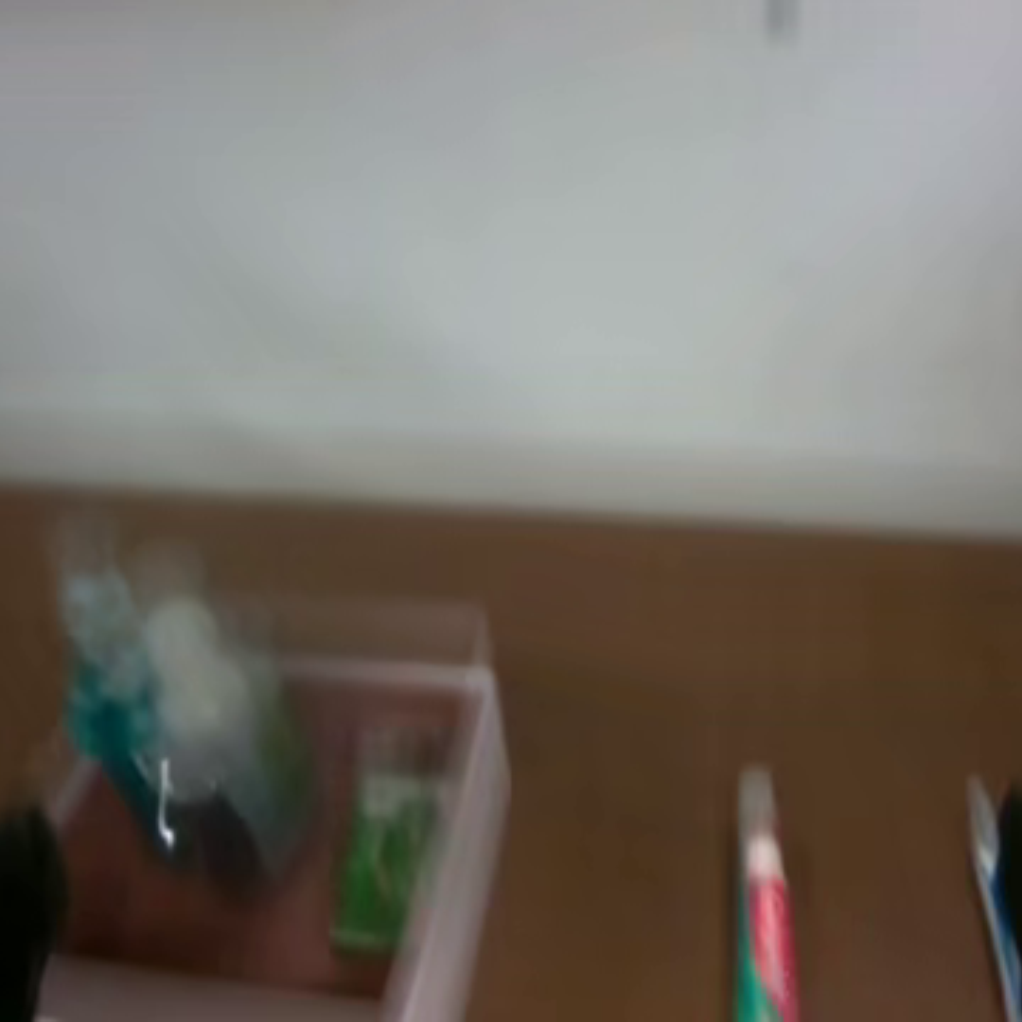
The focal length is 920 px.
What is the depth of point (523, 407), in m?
0.662
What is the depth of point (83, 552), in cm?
72.6
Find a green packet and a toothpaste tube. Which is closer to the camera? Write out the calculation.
Green packet: pixel (401, 782), depth ≈ 49.2 cm
Toothpaste tube: pixel (767, 938), depth ≈ 41.1 cm
Comparison: 41.1 < 49.2
Closer to the camera: toothpaste tube
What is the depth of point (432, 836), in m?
0.461
